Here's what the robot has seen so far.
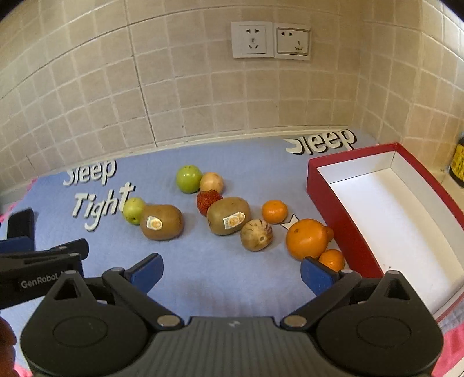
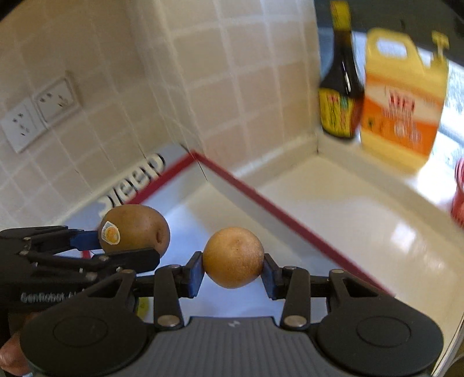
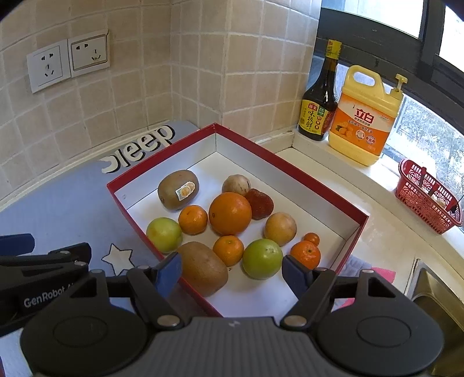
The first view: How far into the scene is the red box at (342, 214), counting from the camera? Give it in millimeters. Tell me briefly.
Roughly 256 millimetres.
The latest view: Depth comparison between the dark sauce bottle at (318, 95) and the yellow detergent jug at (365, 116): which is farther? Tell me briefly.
It would be the dark sauce bottle.
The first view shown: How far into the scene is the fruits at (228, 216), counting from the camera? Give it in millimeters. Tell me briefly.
Roughly 299 millimetres from the viewpoint.
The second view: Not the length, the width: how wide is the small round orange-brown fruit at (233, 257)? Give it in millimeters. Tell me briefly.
My estimate is 37 millimetres.
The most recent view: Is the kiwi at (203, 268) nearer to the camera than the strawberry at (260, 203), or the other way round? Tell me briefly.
The kiwi, it seems.
